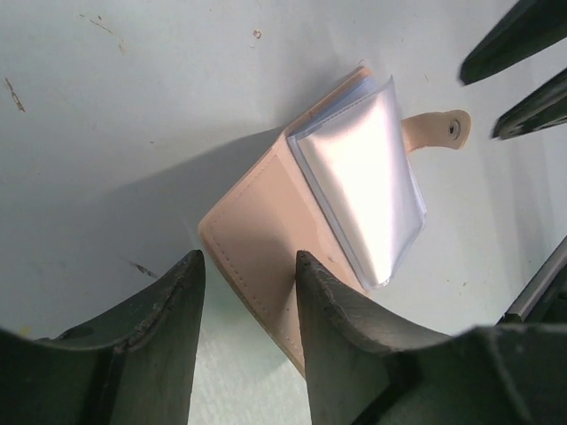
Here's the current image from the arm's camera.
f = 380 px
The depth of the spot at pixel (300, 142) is 17.4 cm.
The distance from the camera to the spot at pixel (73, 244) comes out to 12.1 cm.
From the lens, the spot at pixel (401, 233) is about 21.4 cm away.
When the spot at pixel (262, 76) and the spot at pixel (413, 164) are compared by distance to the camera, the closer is the spot at pixel (262, 76).
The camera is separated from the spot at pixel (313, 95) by 19.6 cm.
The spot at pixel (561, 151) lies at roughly 44.9 cm from the camera.
